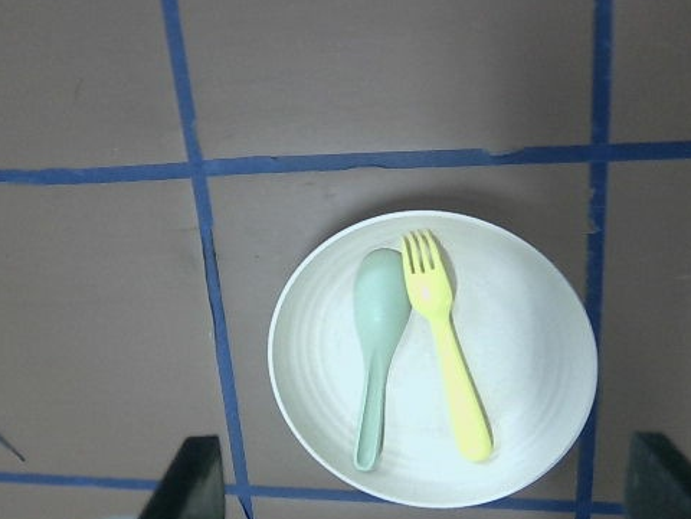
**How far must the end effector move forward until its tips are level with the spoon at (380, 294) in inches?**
Approximately 9.8 inches.

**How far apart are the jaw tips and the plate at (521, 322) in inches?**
Approximately 10.8 inches.

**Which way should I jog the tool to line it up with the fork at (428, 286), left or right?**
Right.

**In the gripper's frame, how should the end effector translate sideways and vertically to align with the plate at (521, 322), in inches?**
Right by 2.9 inches; down by 1.5 inches.

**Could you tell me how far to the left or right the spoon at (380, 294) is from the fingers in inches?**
Left by 0.5 inches.

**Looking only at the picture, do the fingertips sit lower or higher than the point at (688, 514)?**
Higher.

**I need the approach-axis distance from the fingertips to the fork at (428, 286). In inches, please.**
Approximately 9.7 inches.

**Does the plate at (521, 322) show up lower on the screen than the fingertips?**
No.

